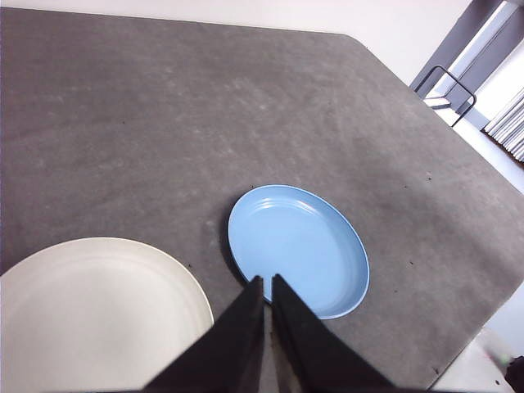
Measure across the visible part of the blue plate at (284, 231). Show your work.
Actual span ≈ 19.4 cm
Edges: (229, 227), (368, 272)
Apparent span = sqrt((368 - 229)^2 + (272 - 227)^2) = 146 px
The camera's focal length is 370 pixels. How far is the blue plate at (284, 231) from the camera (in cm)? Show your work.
Distance from the camera = focal length * actual span / apparent span = 370 * 19.4 / 146 = 49.2 cm
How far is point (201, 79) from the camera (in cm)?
68.1
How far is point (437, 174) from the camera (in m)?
0.796
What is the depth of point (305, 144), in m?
0.679
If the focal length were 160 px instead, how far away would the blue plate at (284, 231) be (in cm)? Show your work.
Distance from the camera = focal length * actual span / apparent span = 160 * 19.4 / 146 = 21.3 cm
